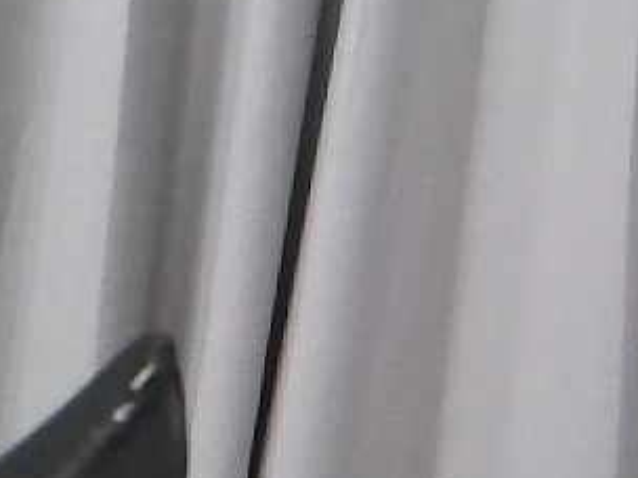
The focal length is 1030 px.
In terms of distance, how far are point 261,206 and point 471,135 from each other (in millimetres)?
144

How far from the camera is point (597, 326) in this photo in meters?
0.648

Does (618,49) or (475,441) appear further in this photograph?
(475,441)

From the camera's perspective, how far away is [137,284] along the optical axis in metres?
0.659

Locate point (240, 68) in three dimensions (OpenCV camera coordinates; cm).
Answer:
(-4.9, -10.6, 64.3)

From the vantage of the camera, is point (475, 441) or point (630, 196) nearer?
point (630, 196)

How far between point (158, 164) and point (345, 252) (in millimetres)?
131

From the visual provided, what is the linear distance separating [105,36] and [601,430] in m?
0.391

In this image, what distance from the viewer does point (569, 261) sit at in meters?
0.650

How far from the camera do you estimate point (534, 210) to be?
2.159ft

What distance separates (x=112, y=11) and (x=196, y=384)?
0.766 ft

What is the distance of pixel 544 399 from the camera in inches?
26.15

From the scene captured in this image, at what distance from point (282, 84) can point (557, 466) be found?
29.6cm

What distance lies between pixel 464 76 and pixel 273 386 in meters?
0.231

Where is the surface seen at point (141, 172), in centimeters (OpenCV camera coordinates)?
(-10.9, -4.1, 65.1)

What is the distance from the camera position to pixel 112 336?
2.127 feet

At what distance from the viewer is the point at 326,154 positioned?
637 millimetres

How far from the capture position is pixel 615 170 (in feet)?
2.080

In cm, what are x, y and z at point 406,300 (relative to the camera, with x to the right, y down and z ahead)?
(5.6, 3.9, 66.5)

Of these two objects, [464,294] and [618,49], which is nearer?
[618,49]

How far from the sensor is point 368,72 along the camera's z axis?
62.6 centimetres
